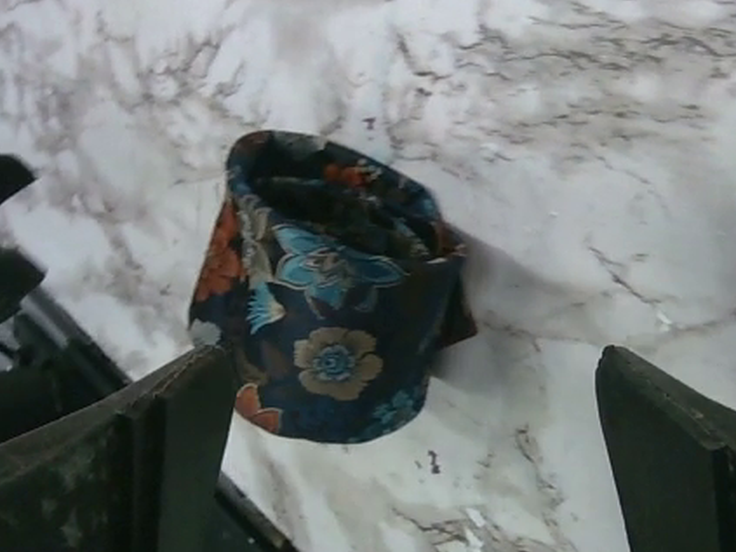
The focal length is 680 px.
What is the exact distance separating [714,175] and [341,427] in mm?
131

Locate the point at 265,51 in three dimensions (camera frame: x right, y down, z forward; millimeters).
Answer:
(-47, -105, 324)

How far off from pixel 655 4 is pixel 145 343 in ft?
1.193

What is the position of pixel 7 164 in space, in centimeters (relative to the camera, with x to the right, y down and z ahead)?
(-14.9, -4.6, 29.8)

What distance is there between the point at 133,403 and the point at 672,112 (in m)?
0.158

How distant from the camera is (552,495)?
0.747 ft

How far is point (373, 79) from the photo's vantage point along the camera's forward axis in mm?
273

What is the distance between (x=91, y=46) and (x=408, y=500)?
0.363m

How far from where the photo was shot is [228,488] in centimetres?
39.3

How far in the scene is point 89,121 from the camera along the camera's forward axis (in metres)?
0.478

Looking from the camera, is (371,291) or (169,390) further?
(371,291)

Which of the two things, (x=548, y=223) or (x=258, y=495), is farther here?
(x=258, y=495)

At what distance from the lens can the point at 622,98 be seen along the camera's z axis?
0.195m

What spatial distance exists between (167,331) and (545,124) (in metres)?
0.283

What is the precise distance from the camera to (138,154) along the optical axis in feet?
1.406

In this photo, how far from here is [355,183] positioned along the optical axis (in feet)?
0.906

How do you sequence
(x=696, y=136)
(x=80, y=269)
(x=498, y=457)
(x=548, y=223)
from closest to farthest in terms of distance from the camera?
(x=696, y=136), (x=548, y=223), (x=498, y=457), (x=80, y=269)

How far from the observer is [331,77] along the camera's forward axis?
29.2 cm

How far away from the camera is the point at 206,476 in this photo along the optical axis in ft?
0.443

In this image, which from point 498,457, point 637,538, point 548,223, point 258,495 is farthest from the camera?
point 258,495

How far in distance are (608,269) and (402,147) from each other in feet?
0.319

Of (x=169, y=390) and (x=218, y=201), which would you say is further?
(x=218, y=201)

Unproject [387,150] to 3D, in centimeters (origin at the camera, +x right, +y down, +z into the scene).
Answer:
(0.8, -4.9, 27.0)
